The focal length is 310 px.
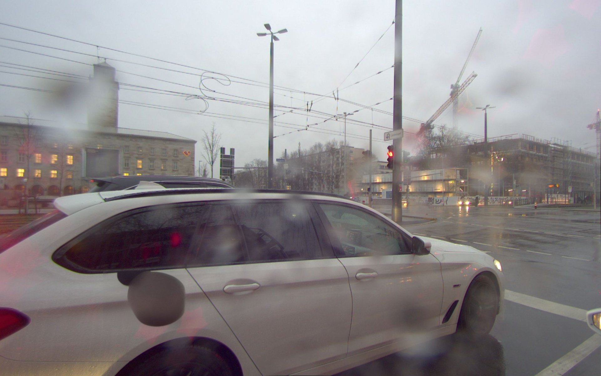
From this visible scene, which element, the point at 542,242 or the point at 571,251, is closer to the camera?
the point at 571,251

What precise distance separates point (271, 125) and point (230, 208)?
21.5 m

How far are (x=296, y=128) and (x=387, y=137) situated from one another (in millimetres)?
9711

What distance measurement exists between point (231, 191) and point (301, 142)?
21621mm

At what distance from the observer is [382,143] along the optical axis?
15214mm

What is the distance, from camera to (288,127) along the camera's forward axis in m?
23.2

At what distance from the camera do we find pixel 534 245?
27.1 feet

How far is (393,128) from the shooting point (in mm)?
14643

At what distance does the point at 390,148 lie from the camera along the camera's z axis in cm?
1486

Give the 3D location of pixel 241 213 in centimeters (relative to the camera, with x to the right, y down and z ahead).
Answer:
(-43, 16, 216)

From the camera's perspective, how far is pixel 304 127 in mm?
21506

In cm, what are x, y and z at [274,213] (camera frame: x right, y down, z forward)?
(-21, 17, 231)

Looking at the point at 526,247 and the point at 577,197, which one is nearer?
the point at 526,247

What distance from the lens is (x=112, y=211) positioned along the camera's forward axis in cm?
174

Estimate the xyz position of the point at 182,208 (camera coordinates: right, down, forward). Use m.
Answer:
(-0.75, 0.11, 1.94)

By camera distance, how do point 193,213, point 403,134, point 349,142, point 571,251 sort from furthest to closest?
point 349,142 → point 403,134 → point 571,251 → point 193,213

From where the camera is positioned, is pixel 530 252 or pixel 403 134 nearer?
pixel 530 252

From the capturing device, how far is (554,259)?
22.6 ft

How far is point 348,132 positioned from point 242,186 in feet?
43.8

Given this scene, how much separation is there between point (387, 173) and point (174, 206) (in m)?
13.9

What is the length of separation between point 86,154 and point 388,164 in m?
47.6

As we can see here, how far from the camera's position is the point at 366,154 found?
1583cm

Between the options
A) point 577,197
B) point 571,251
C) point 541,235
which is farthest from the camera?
point 577,197
